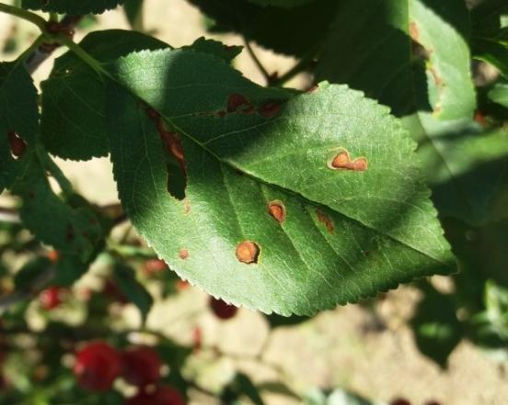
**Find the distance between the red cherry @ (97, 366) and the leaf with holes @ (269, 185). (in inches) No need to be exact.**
7 inches.

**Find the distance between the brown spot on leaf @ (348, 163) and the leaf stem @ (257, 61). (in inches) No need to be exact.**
3 inches.

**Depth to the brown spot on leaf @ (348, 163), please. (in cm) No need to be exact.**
19 centimeters.

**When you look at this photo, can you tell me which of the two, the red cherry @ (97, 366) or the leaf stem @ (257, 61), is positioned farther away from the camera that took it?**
The red cherry.

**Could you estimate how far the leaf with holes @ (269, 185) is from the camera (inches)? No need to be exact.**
8 inches.

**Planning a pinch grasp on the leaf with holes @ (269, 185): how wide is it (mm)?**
43 millimeters.

